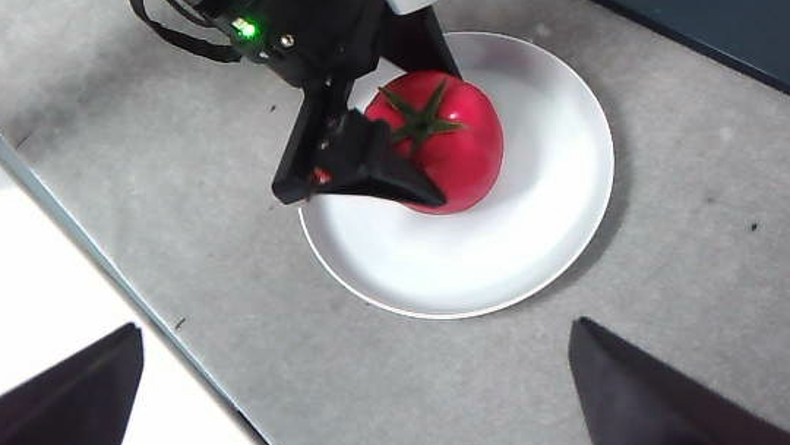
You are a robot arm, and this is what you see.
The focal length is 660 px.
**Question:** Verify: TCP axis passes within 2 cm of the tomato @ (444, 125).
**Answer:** No.

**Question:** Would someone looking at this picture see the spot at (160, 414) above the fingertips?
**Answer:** No.

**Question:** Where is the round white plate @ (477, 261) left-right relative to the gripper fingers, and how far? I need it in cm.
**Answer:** The lateral move that lines the hand up with the round white plate @ (477, 261) is 6.7 cm right.

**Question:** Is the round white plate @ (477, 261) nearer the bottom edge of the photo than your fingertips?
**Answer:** No.

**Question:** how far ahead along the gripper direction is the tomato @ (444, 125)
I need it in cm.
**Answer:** To be level with the tomato @ (444, 125), the gripper must still advance 22.2 cm.

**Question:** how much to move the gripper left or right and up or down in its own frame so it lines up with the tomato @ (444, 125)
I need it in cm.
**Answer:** In the tool frame, pointing the fingers straight at the tomato @ (444, 125) calls for a shift of 4.4 cm right and 2.3 cm down.

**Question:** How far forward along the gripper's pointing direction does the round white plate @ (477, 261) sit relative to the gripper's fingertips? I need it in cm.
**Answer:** For the fingertips to be even with the round white plate @ (477, 261), the arm must advance 22.5 cm.

